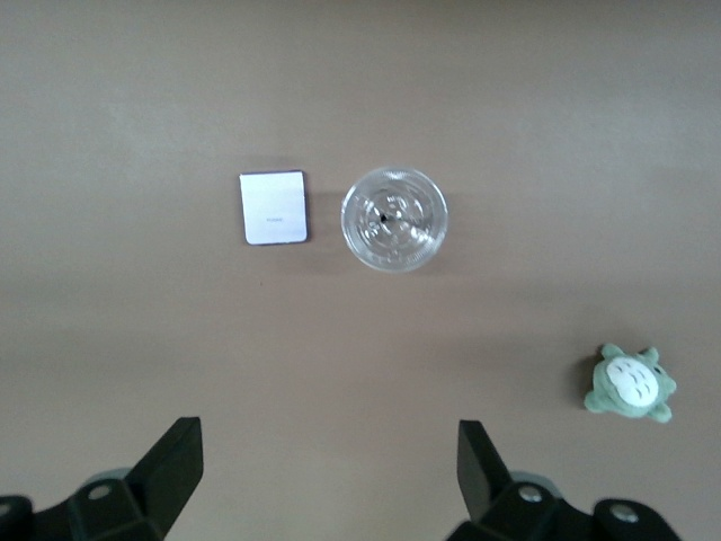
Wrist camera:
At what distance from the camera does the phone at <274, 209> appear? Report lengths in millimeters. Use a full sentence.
The phone at <274, 209> has a depth from the camera of 536mm.
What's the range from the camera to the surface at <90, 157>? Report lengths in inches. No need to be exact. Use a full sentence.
Measured from the camera, the surface at <90, 157> is 21in away.
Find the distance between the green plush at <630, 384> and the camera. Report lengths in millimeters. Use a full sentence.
In camera coordinates, the green plush at <630, 384> has a depth of 529mm.
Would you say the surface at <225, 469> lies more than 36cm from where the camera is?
yep
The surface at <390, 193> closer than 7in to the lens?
nope
